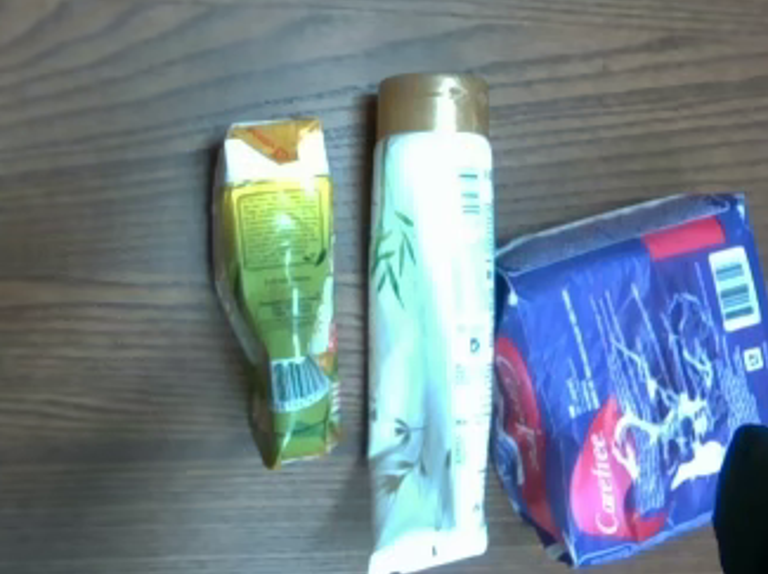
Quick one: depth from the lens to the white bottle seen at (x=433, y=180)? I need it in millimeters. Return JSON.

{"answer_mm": 307}

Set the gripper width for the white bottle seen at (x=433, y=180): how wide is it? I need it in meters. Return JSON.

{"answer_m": 0.052}

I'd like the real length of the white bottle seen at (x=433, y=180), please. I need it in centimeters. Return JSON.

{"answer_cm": 19.5}

